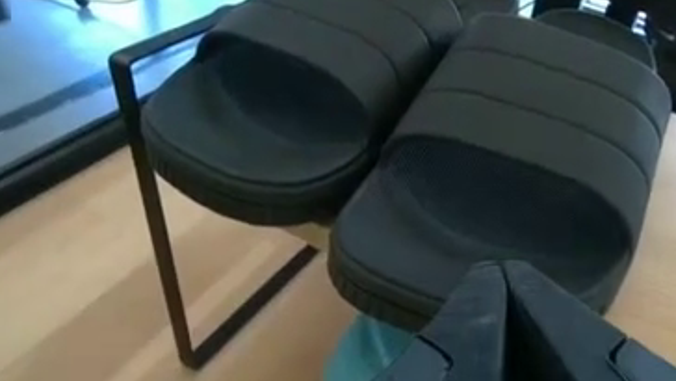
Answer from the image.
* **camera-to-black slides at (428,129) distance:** 0.199 meters
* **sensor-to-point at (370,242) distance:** 0.186 meters
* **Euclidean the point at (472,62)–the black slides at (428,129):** 0.037 meters
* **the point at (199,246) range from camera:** 0.405 meters
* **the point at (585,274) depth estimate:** 0.183 meters
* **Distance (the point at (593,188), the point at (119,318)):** 0.277 meters
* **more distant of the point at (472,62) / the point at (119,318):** The point at (119,318)
